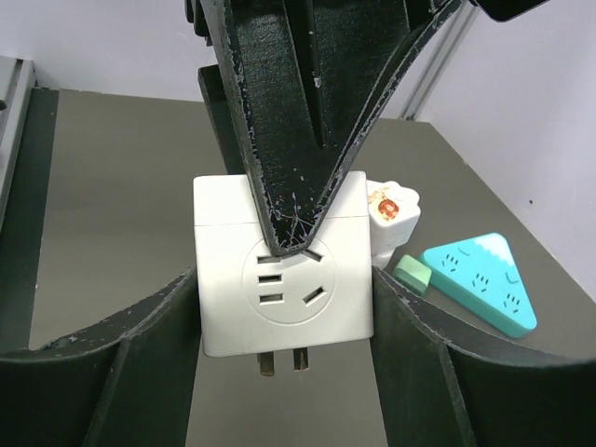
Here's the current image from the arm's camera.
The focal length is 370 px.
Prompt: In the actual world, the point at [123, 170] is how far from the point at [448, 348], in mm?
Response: 452 mm

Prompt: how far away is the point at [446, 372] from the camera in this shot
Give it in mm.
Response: 70 mm

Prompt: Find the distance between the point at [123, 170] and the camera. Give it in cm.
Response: 44.2 cm

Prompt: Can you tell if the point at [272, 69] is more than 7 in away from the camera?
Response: No

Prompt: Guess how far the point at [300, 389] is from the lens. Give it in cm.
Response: 32.3 cm

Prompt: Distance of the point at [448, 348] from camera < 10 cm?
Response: Yes

